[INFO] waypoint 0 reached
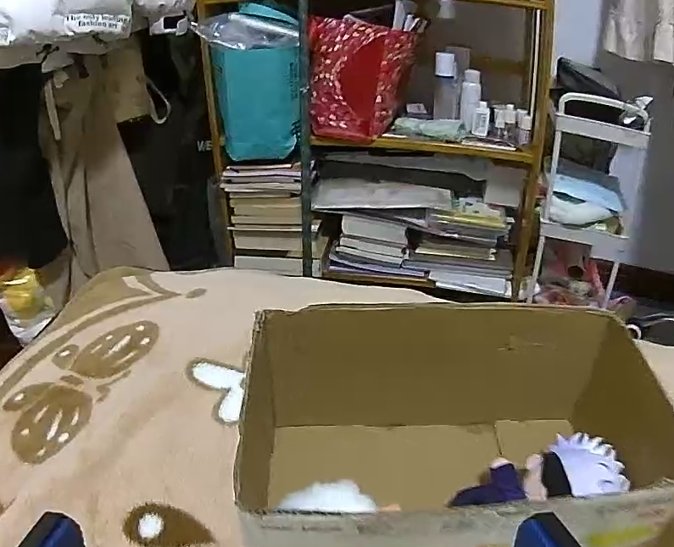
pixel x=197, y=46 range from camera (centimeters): 109.7
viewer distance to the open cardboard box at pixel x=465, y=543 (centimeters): 21.8
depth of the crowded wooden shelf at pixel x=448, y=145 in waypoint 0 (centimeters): 103.0
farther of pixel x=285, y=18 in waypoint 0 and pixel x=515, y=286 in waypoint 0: pixel x=515, y=286 in waypoint 0
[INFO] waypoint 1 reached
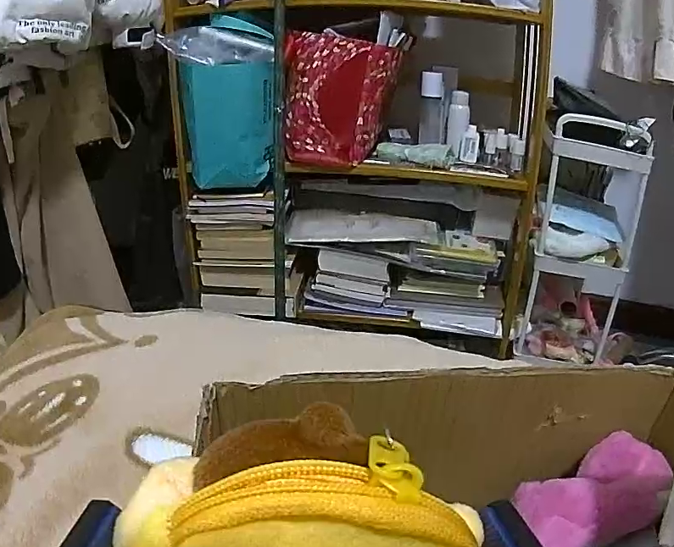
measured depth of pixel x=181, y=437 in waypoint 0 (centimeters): 36.1
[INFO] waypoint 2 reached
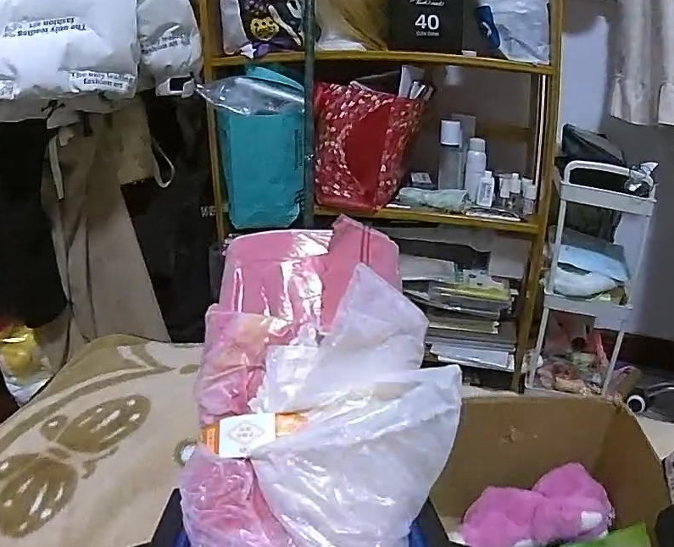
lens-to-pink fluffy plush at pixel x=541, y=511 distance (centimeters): 26.5
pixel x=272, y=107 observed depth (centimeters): 95.5
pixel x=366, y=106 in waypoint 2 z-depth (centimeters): 97.4
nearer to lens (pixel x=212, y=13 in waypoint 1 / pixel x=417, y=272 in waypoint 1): pixel x=212, y=13 in waypoint 1
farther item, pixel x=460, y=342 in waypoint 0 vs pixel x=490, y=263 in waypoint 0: pixel x=490, y=263 in waypoint 0
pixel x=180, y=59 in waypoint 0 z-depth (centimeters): 114.0
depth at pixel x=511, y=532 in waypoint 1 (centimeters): 9.1
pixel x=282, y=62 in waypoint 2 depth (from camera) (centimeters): 98.2
